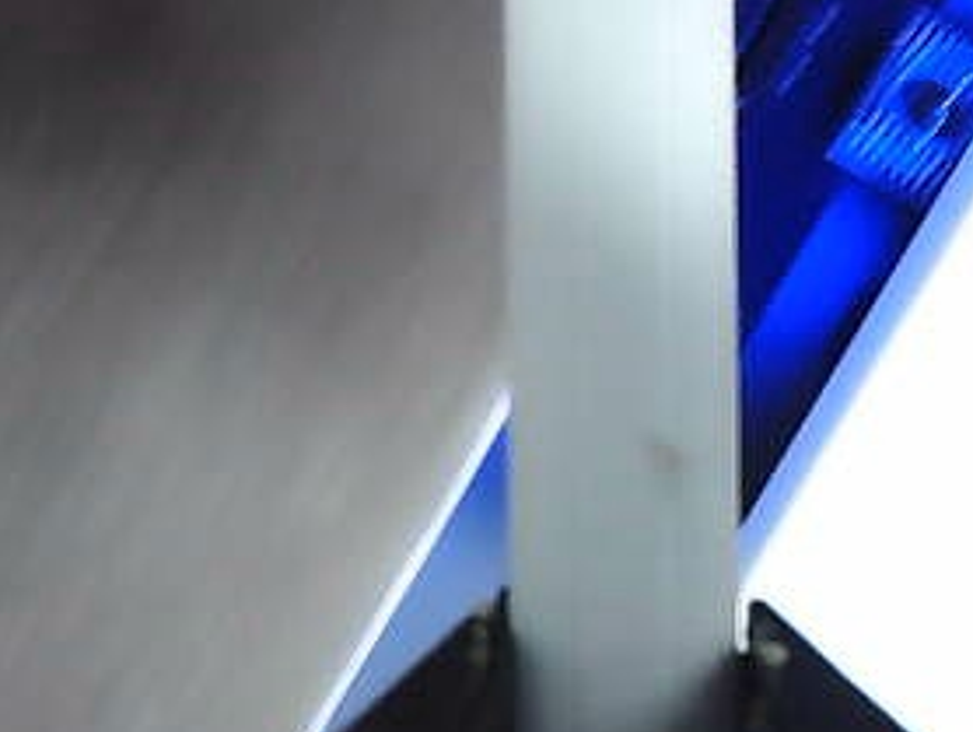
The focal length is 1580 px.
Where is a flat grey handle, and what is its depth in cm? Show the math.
Pixel: (621, 194)
Endpoints: (513, 333), (737, 332)
Span in pixels = sqrt((737 - 513)^2 + (333 - 332)^2) = 224 px
Physical span ≈ 1.6 cm
Distance from the camera = focal length * physical span / span in pixels = 1580 * 1.6 / 224 = 11.3 cm
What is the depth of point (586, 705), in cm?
11.5
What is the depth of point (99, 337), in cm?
25.2
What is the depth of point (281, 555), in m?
0.26
